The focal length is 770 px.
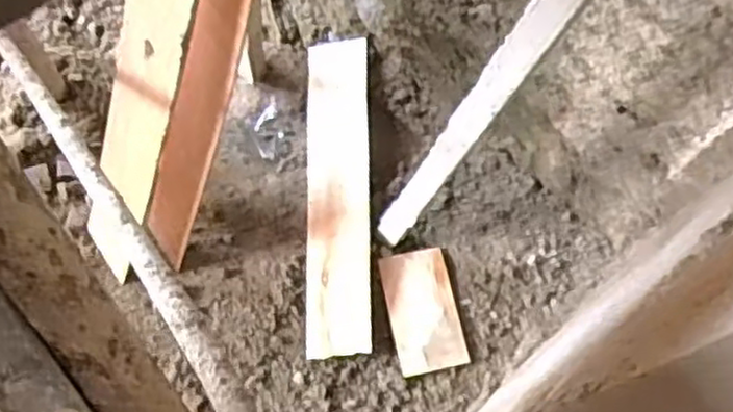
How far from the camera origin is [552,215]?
118.0 centimetres

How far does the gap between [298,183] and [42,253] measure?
104.6 centimetres

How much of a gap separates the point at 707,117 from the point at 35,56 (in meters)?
0.962

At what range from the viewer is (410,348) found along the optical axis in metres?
1.144

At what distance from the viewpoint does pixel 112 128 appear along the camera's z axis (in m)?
1.049

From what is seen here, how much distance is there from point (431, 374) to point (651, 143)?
0.451m

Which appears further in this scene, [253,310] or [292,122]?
[292,122]

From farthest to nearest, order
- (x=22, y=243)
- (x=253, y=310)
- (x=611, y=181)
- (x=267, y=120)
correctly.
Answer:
1. (x=267, y=120)
2. (x=253, y=310)
3. (x=611, y=181)
4. (x=22, y=243)

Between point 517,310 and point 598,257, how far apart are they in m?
0.145

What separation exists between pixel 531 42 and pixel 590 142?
0.371 metres

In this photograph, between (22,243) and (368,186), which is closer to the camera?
(22,243)

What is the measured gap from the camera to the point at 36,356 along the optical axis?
0.204 metres

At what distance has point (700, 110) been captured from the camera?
0.839 m

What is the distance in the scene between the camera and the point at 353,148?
1.225 meters

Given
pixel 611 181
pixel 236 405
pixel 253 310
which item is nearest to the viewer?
pixel 236 405

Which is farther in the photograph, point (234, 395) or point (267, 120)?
point (267, 120)

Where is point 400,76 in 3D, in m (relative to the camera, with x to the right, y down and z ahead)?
(0.056, -0.215, 1.275)

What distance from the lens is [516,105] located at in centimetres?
107.6

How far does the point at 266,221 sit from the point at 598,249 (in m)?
0.514

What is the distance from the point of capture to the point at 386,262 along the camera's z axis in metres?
1.187

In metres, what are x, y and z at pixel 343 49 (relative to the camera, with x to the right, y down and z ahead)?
(-0.039, -0.259, 1.273)

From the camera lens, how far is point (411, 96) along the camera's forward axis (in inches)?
49.63

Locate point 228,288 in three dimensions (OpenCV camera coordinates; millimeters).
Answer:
(-214, 128, 1192)
